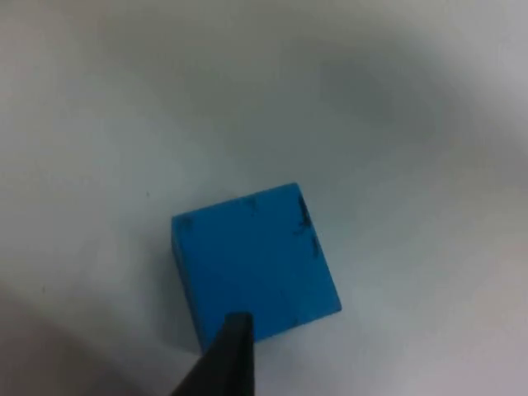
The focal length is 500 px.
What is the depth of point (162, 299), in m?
0.208
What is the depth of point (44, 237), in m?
0.207
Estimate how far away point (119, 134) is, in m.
0.224
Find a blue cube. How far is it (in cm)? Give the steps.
Position in the image: (248, 252)
Edge pixels: (234, 199), (273, 334)
Size in pixels = √((273 − 234)² + (334 − 199)²) = 141 px
Real size ≈ 4.6 cm
Distance from the camera = focal length × real size ÷ size in pixels = 500 × 4.6 ÷ 141 = 16.3 cm
